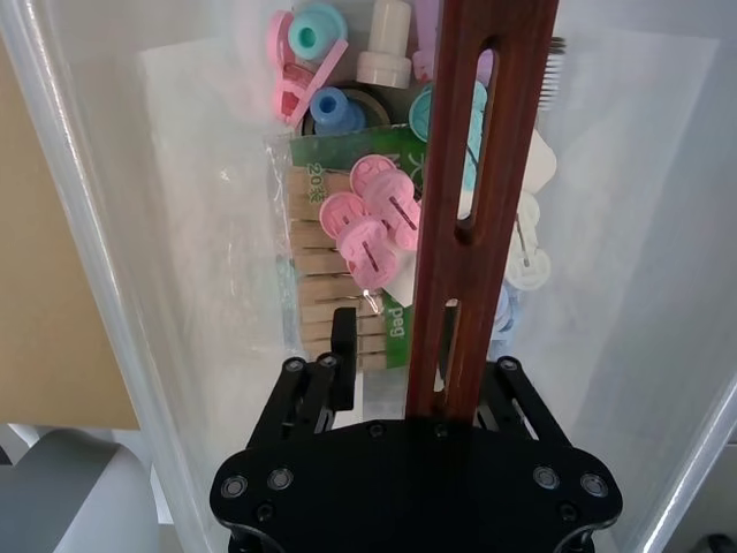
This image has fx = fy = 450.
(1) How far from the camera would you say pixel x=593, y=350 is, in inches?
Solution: Pixel x=593, y=350 sits about 11.9 in away.
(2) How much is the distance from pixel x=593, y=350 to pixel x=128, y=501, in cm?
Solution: Roughly 50.8 cm in a straight line.
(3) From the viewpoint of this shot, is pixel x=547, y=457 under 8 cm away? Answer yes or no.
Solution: no
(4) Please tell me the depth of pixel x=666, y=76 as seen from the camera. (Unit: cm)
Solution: 22.1 cm, roughly.
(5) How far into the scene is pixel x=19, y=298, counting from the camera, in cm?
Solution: 36.3 cm.
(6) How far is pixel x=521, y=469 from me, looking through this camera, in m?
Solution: Close to 0.111 m.
